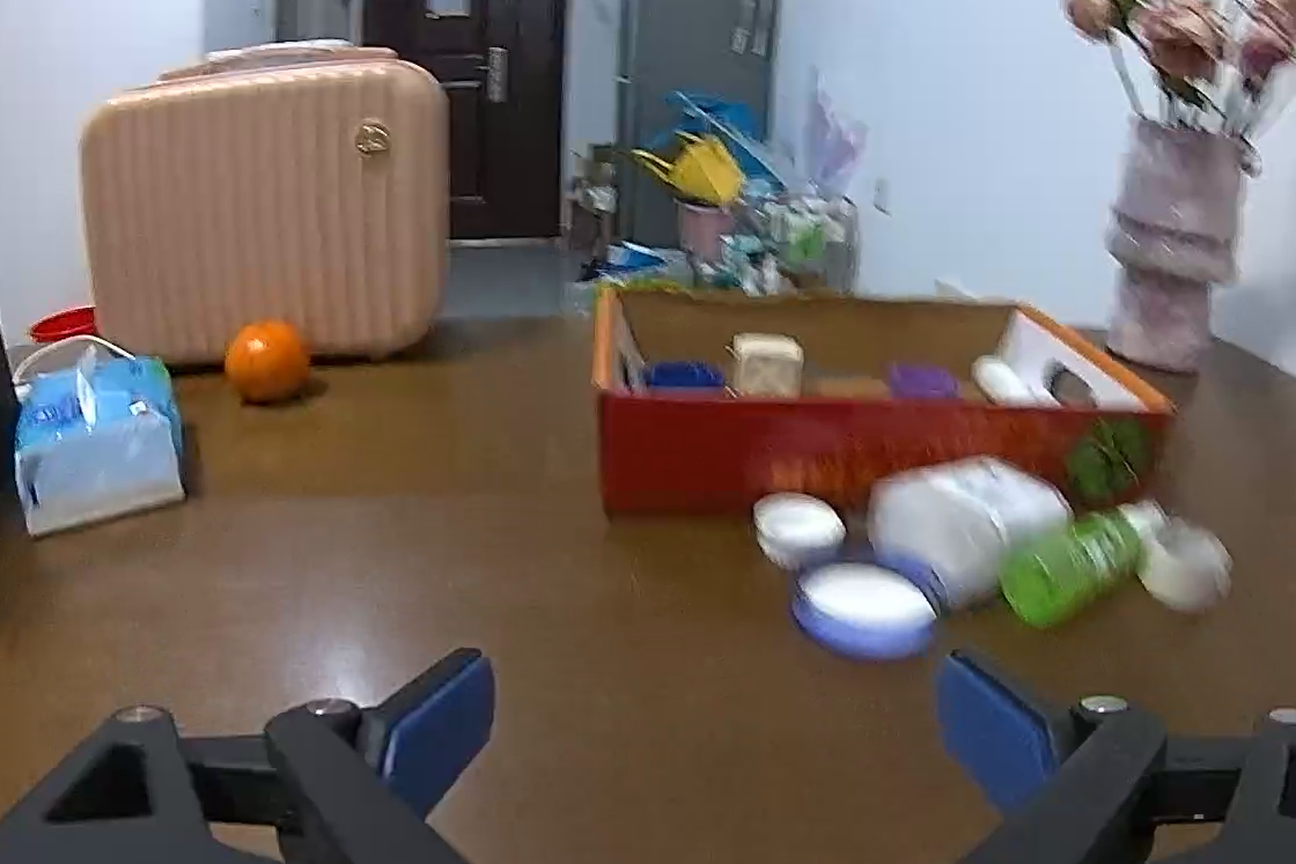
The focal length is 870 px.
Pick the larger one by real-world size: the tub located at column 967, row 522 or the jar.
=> The tub
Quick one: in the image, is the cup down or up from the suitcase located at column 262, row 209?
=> Down
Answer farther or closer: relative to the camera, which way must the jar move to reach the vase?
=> Farther
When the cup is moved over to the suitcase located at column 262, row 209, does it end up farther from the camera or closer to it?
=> Farther
